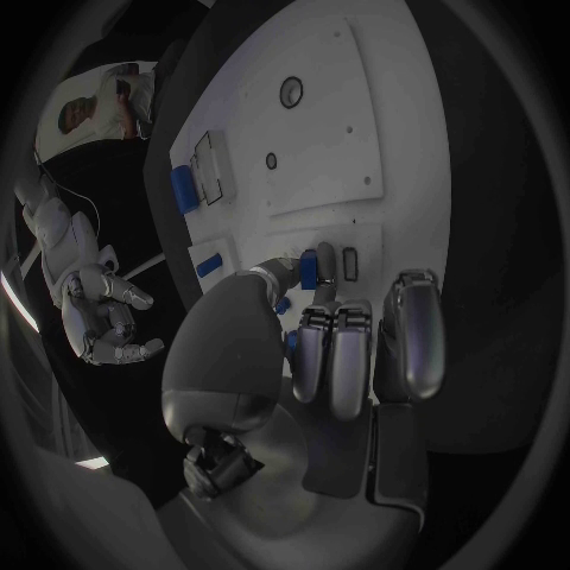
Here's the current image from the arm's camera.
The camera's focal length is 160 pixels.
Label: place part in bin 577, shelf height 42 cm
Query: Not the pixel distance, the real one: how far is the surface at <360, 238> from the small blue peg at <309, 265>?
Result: 43 mm
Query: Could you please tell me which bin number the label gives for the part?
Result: Bin 577
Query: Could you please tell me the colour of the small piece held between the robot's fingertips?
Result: Blue
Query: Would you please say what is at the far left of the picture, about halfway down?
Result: It is another robotic hand and arm, pale grey in colour.
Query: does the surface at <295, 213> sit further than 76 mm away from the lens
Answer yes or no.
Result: Yes
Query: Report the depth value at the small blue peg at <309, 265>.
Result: 126 mm
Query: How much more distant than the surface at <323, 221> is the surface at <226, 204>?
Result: 61 mm
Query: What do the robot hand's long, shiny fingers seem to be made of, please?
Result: Metal, by the look of it
